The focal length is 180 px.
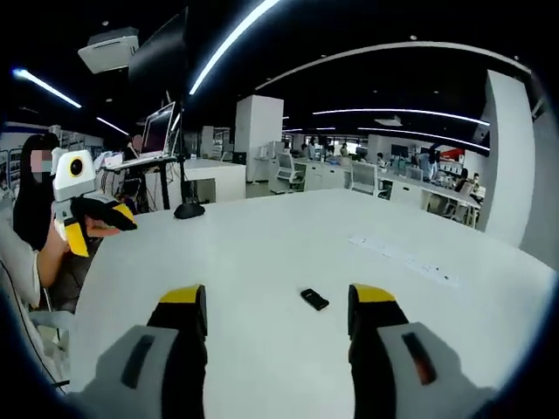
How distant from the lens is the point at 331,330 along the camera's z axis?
188mm

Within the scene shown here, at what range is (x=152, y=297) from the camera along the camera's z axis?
0.660 feet

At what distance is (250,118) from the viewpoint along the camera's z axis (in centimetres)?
450.1

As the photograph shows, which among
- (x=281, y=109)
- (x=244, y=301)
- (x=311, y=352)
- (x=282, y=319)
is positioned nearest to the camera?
(x=311, y=352)

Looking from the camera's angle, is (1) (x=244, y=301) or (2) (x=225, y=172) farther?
(2) (x=225, y=172)

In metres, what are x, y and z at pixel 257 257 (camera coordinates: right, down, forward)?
(-0.042, 0.094, 0.352)

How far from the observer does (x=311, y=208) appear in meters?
0.681

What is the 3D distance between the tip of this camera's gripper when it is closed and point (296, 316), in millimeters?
122

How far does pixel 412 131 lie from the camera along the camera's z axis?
12.701ft

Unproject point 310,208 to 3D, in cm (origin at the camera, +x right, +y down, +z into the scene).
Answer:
(11.9, -0.3, 68.0)

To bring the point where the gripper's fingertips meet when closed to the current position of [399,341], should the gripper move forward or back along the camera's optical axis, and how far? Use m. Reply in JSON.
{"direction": "back", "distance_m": 0.083}

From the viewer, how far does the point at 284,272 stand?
309 millimetres

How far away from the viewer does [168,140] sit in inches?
25.42

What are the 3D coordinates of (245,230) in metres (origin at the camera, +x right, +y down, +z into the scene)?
(-0.082, 0.055, 0.459)

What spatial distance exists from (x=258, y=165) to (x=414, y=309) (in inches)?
194.76

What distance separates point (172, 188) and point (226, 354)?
1.972m

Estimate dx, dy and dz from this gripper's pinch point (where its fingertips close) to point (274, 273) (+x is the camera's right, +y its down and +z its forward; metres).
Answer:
(-0.018, 0.056, 0.178)

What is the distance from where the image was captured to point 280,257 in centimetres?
35.8

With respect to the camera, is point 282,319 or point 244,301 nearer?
point 282,319

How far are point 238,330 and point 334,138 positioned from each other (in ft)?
18.781

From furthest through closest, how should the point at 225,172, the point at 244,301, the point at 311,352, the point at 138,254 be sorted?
the point at 225,172 → the point at 138,254 → the point at 244,301 → the point at 311,352

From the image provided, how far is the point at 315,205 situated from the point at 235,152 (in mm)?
4951

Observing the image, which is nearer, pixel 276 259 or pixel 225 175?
pixel 276 259

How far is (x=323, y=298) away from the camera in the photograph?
249 millimetres

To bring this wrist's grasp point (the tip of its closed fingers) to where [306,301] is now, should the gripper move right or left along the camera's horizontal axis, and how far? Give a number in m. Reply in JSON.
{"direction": "right", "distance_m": 0.029}

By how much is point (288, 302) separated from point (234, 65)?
415.1 centimetres

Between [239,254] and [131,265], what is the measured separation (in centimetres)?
22.4
